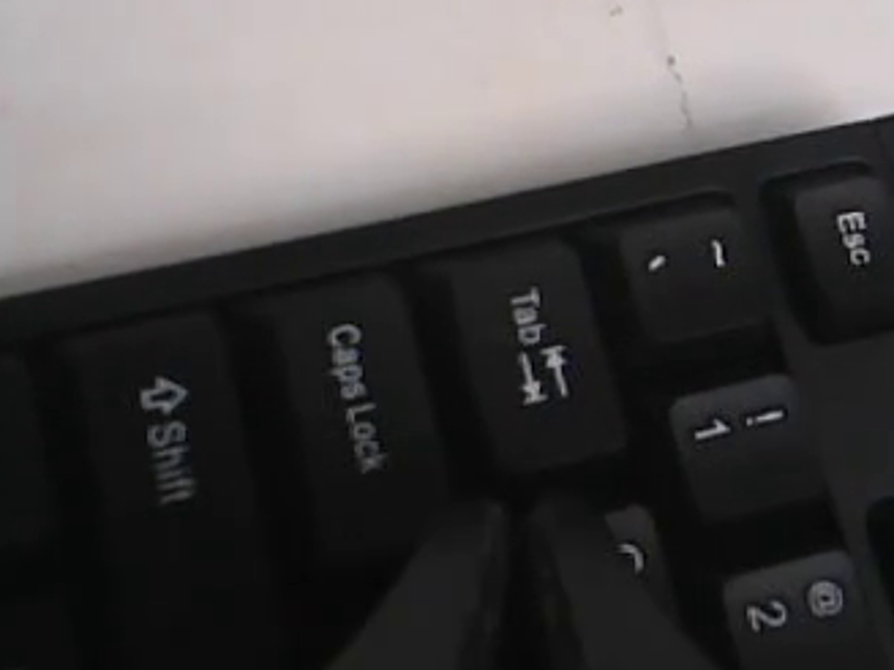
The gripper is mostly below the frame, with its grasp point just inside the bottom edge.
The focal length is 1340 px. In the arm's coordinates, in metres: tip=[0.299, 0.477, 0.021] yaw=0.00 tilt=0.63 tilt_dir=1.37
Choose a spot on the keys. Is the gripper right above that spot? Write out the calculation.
Keys: at (347, 404)
Spot straight below the gripper: (464, 661)
Gap right in the picture ≈ -0.015 m
Gap up in the picture ≈ 0.025 m
Picture right, in the arm's axes = (cos(yaw), sin(yaw)) = (cos(0.00), sin(0.00)) = (1.000, 0.000)
Picture up, in the arm's axes = (-sin(yaw), cos(yaw)) = (0.000, 1.000)
Move = gap right × picture right + gap up × picture up = -0.015 × (1.000, 0.000) + 0.025 × (0.000, 1.000) = (-0.015, 0.025) m
New position = tip + move = (0.299, 0.477) + (-0.015, 0.025) = (0.284, 0.502) m
Length of the move = √((-0.015)² + 0.025²) = 0.029 m
Lined up (within 0.02 m)? 0.029 ≥ 0.02, so no
